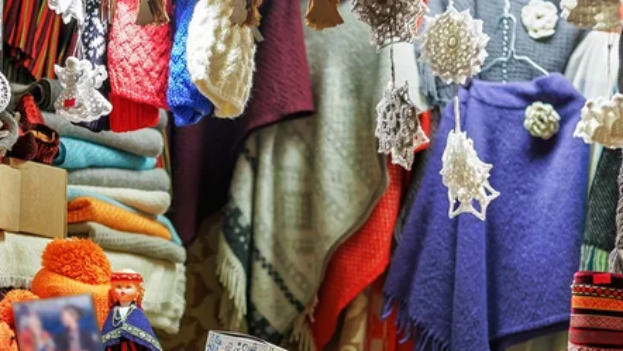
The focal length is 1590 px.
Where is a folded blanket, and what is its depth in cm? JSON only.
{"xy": [109, 138], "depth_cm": 423.9}
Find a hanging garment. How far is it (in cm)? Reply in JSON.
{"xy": [498, 253], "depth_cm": 419.6}
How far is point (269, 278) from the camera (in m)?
4.369
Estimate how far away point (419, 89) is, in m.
4.215
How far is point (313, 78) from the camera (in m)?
4.375
